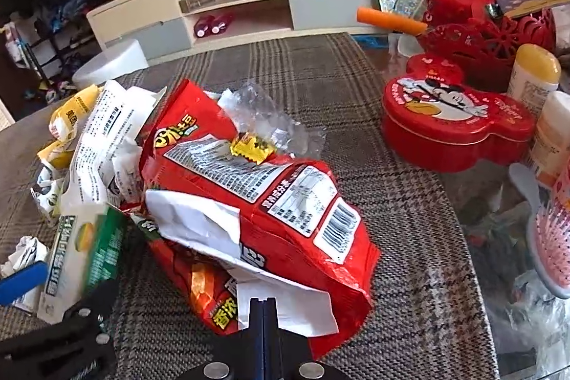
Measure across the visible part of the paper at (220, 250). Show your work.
True size ≈ 11.8 cm
Endpoints: (154, 189), (312, 336)
Size in the image = √((312 - 154)² + (336 - 189)²) = 216 px
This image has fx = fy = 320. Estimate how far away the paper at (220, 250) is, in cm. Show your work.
Distance = focal length × true size / size in the image = 320 × 11.8 / 216 = 17.5 cm
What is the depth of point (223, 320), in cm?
16.8
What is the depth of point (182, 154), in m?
0.201
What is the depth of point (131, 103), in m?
0.278
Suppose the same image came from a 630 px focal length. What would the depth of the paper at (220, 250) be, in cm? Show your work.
Distance = focal length × true size / size in the image = 630 × 11.8 / 216 = 34.4 cm
